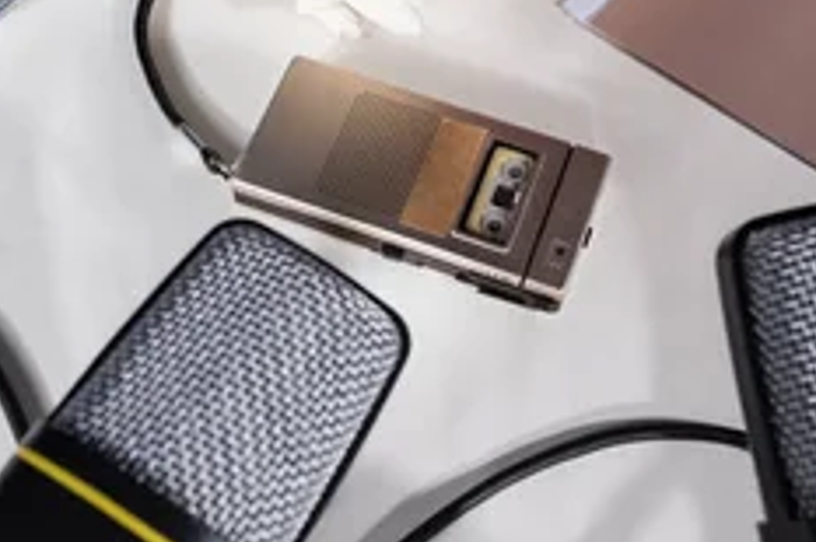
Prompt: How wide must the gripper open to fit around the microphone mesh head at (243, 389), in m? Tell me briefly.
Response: Looks like 0.054 meters.

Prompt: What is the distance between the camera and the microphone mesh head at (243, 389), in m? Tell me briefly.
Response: About 0.421 meters.

